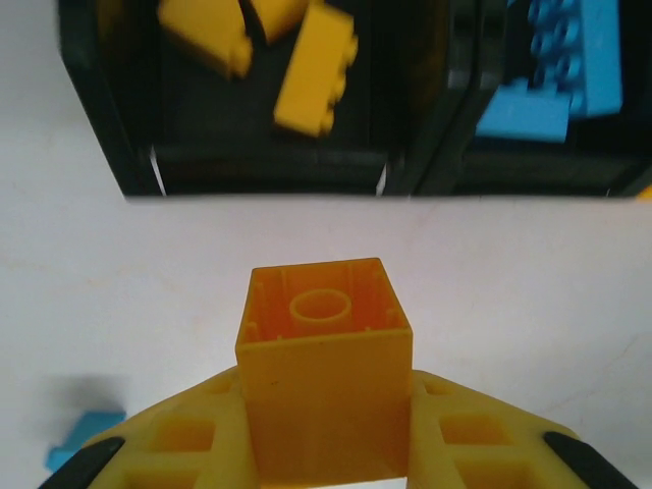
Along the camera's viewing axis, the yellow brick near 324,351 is 0.072 meters out.
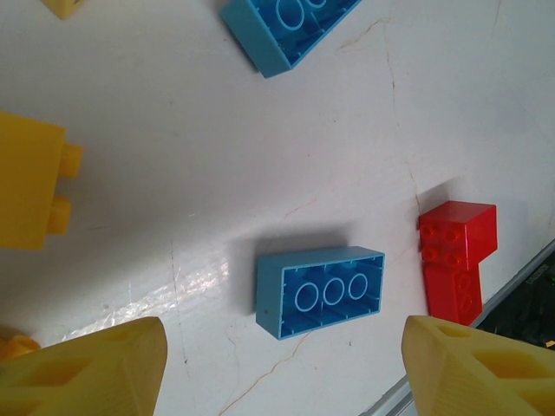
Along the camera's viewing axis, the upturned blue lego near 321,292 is 0.154 meters out.
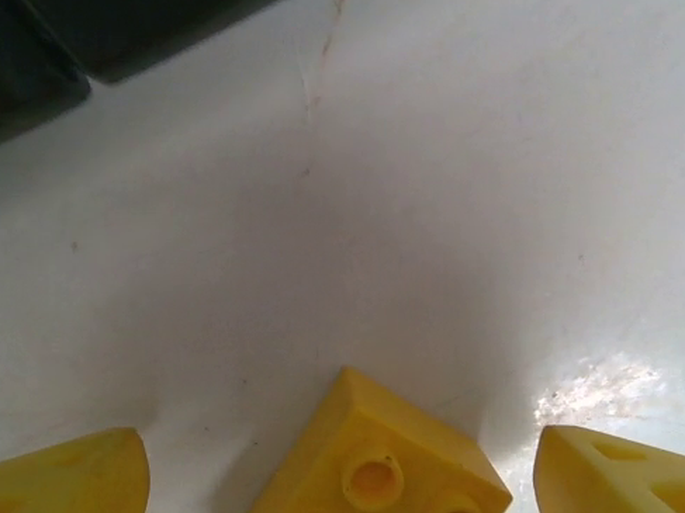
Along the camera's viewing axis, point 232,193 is 0.099 meters out.
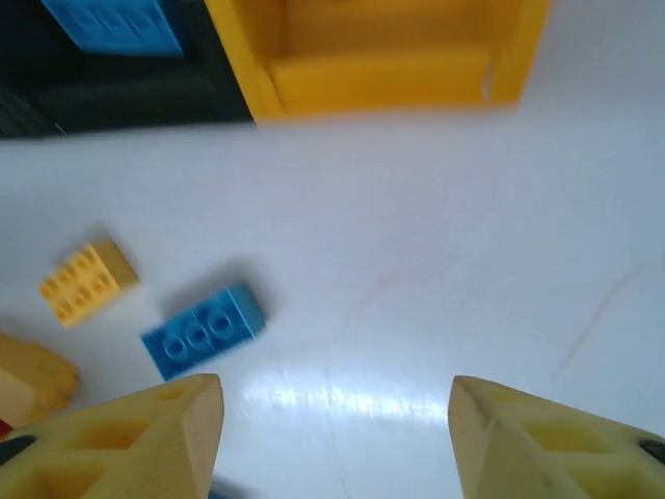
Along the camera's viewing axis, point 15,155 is 0.257 meters out.
